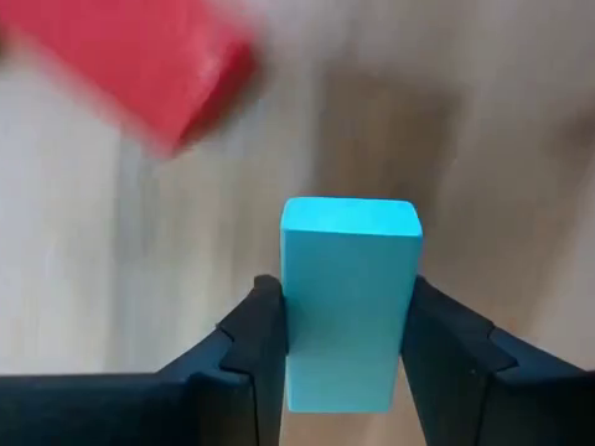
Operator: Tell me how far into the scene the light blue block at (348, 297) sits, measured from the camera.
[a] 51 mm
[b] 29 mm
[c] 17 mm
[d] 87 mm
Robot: d
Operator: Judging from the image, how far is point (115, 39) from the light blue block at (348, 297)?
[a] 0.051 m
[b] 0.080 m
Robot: b
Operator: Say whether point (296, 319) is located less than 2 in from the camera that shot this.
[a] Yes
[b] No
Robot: b
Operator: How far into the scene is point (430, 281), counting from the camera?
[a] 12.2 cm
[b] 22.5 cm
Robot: a
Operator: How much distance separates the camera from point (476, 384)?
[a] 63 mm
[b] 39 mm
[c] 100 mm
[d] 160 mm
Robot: a
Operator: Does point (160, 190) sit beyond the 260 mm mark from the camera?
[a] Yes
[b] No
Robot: b
